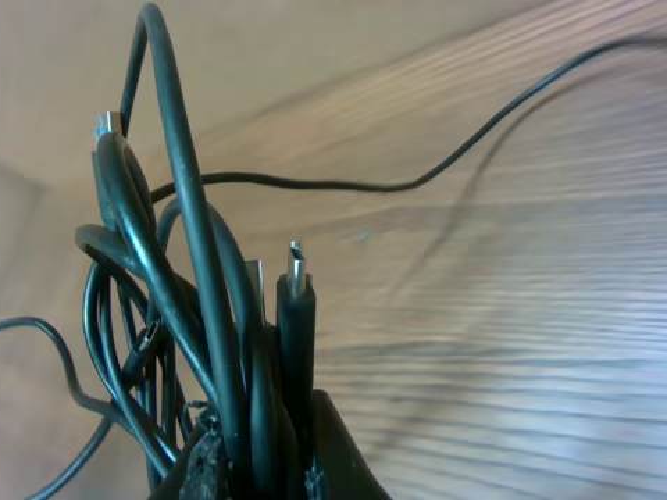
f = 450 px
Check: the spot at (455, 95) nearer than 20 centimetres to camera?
No.
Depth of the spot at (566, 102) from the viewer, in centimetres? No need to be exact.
31
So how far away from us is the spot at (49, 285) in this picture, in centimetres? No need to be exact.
72
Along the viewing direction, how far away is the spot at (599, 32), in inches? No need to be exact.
12
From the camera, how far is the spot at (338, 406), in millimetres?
319
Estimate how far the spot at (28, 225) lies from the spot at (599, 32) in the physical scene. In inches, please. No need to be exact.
41
